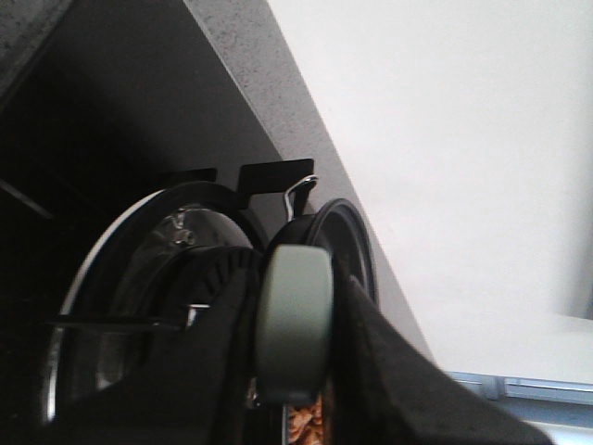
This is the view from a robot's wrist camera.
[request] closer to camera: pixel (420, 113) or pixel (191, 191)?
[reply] pixel (191, 191)
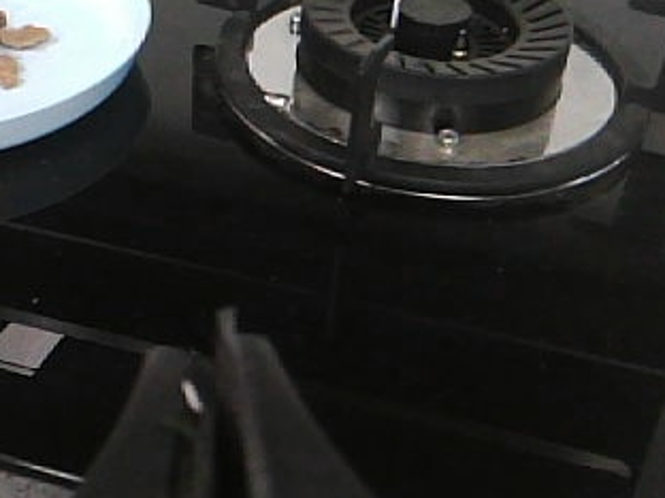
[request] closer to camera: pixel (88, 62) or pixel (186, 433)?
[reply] pixel (186, 433)
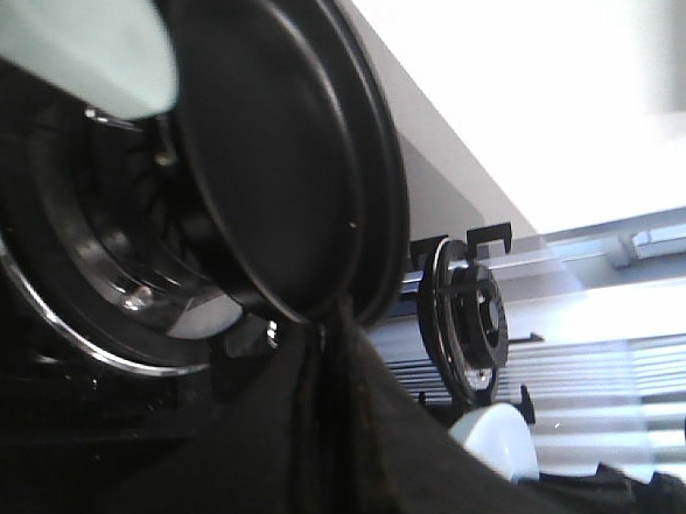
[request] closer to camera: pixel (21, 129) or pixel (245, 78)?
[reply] pixel (21, 129)
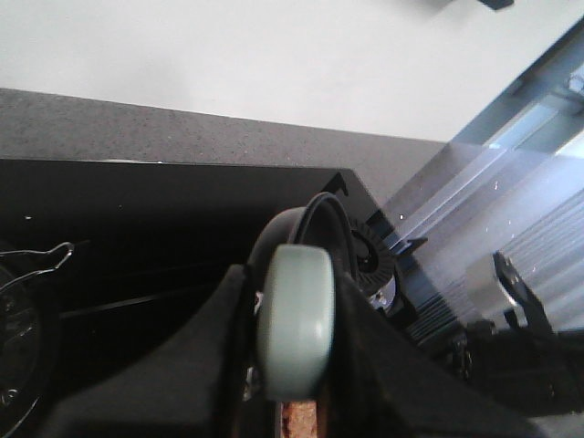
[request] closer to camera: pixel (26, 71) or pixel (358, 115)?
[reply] pixel (26, 71)
